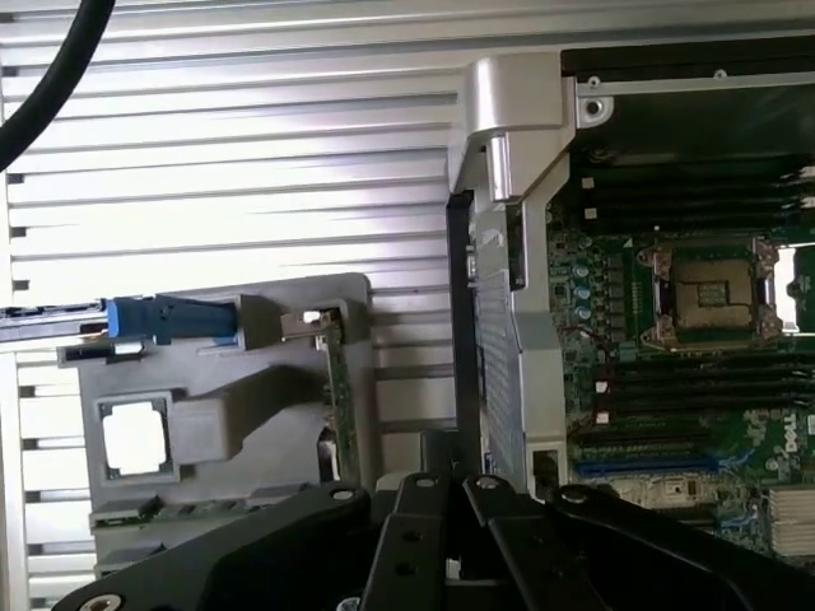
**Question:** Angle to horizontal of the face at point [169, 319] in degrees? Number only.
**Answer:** 90

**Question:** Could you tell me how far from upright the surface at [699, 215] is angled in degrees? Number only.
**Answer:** 87

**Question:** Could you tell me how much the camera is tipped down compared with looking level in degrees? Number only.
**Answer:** 88

